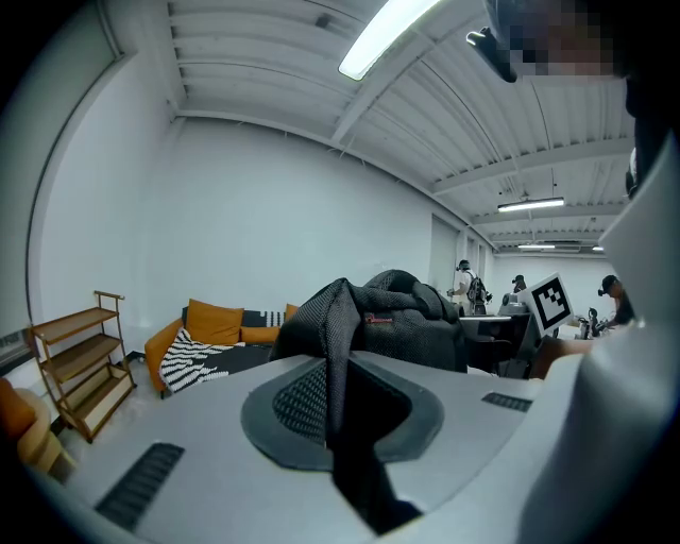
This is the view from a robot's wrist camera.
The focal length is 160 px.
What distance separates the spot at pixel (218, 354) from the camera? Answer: Looks like 35.6 in.
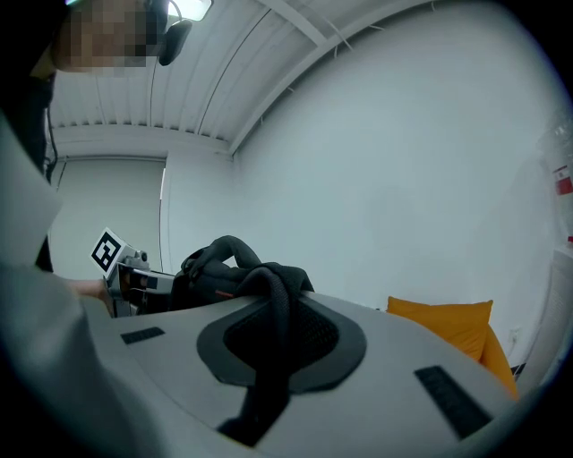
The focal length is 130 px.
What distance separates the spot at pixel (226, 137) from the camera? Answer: Looks like 65.2 in.
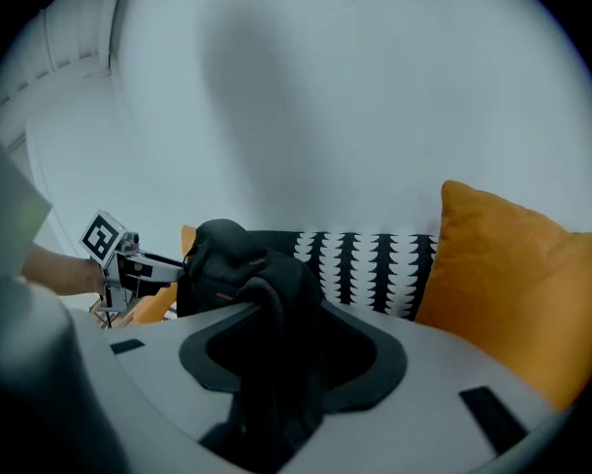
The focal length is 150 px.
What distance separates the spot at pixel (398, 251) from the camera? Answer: Looks like 8.2 in.
